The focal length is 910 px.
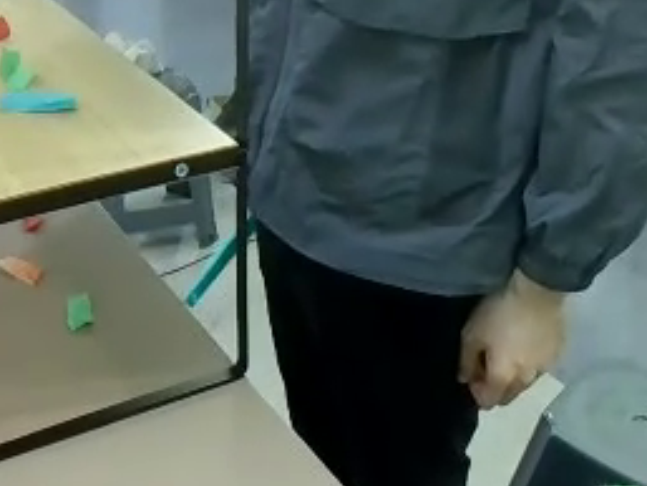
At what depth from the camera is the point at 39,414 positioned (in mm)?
531

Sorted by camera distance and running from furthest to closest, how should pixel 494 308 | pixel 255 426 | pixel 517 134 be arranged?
pixel 494 308 → pixel 517 134 → pixel 255 426

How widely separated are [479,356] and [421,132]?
7.65 inches

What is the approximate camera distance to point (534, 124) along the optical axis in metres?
0.659

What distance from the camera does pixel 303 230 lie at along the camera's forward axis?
0.751 meters

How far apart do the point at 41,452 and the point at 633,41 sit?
1.503ft

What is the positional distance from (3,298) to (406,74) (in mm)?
335

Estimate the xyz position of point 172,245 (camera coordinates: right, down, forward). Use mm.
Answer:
(-405, 6, 2412)

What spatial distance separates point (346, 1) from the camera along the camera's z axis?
0.635 m

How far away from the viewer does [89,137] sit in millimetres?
490

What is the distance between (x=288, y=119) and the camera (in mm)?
717

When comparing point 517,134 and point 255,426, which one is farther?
point 517,134

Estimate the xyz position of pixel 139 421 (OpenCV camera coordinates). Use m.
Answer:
(-0.111, 0.108, 0.534)

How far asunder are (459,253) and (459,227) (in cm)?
2.1

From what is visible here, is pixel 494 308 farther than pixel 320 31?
Yes

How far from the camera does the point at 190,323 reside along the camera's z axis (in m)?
0.624

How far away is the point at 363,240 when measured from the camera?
721 millimetres

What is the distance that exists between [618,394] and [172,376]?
2.908ft

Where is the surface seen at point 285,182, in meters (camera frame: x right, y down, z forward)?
(-0.031, -0.050, 0.753)

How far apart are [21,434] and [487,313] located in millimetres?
385

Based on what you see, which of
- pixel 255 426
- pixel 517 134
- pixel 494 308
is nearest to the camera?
pixel 255 426

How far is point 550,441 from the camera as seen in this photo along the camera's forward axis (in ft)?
3.954
